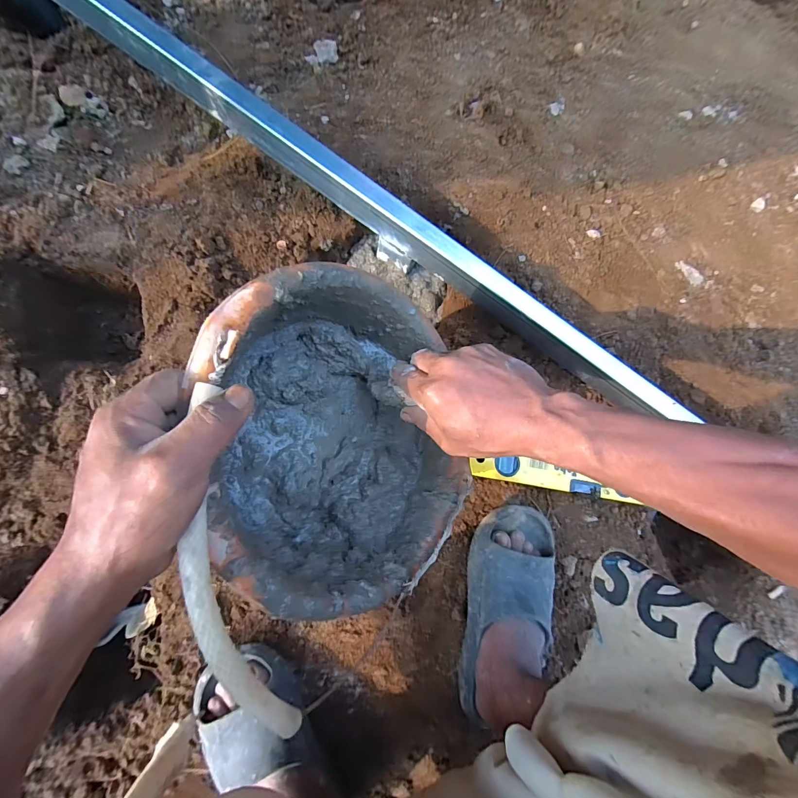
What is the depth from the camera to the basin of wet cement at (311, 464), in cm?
35.5
